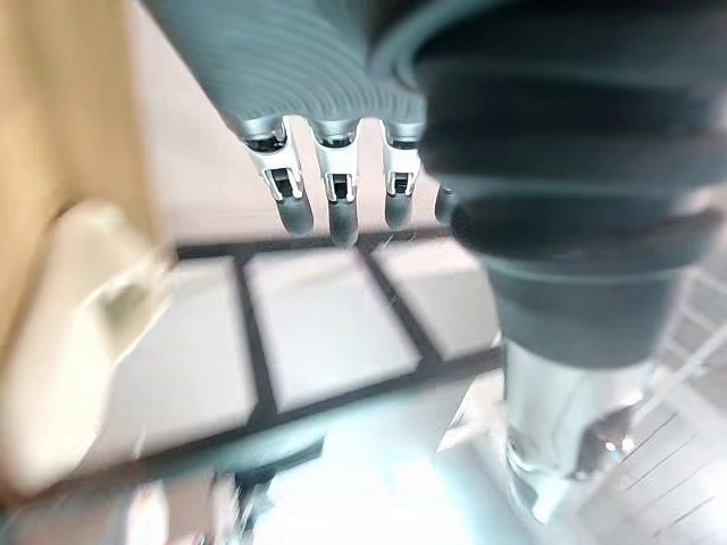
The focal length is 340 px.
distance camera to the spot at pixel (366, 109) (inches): 3
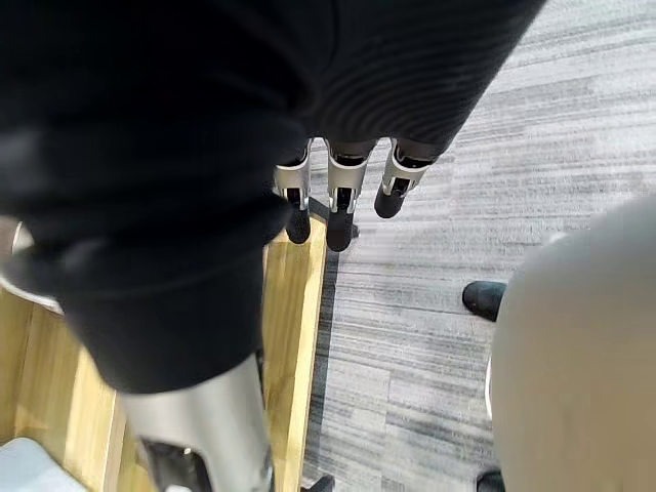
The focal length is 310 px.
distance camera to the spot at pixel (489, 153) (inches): 22
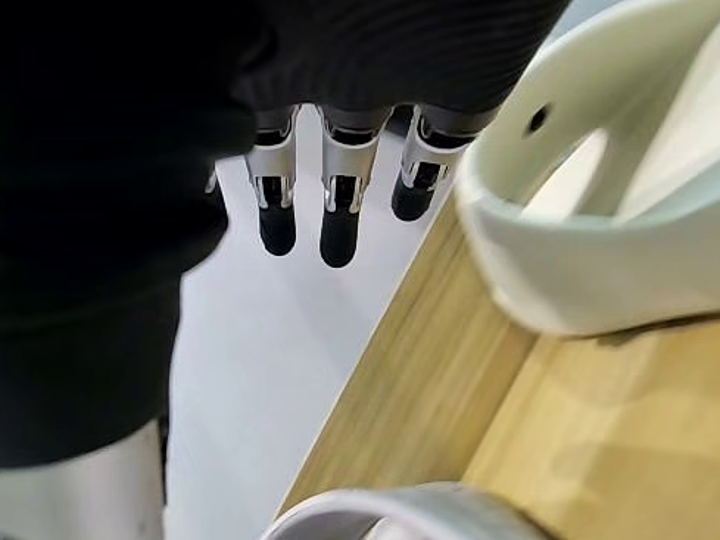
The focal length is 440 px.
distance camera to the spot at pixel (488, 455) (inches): 8
